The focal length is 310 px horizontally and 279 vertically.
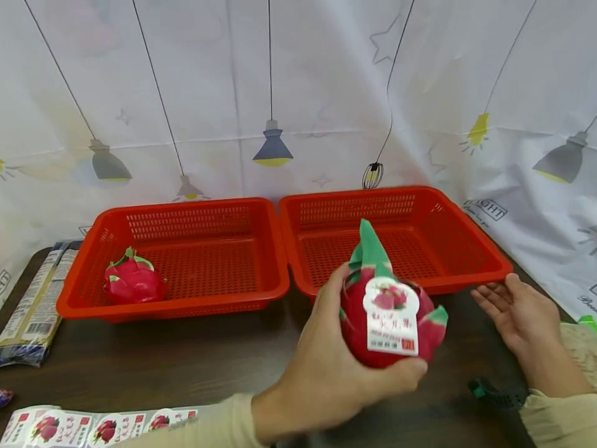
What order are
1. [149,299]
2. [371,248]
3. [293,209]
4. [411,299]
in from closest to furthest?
[411,299] < [371,248] < [149,299] < [293,209]

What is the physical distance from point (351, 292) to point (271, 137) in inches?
14.04

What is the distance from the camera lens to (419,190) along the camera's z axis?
2.170ft

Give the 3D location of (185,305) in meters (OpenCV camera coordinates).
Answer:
(-0.169, 0.136, 0.444)

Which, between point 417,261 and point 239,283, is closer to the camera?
point 239,283

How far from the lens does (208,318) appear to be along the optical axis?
53.6cm

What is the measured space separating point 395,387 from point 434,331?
0.200ft

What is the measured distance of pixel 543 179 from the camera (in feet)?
1.961

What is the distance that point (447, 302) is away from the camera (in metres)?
0.594

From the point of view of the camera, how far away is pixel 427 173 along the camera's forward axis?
0.668 m

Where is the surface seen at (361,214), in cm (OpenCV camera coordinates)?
(13.7, -2.4, 69.1)

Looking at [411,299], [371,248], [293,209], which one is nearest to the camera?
[411,299]

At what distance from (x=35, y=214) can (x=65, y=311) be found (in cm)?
33.2

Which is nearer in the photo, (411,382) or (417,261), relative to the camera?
(411,382)

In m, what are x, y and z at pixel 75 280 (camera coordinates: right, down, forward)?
(-0.367, 0.103, 0.472)

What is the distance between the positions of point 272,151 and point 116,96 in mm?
268

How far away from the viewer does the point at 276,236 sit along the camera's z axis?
544 mm

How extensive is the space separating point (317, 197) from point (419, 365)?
429 millimetres

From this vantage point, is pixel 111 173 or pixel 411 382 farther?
pixel 111 173

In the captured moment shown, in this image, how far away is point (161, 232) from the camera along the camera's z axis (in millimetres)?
651

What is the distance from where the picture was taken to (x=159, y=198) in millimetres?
607

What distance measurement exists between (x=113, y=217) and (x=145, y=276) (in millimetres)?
189

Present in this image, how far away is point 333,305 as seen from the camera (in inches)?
10.59
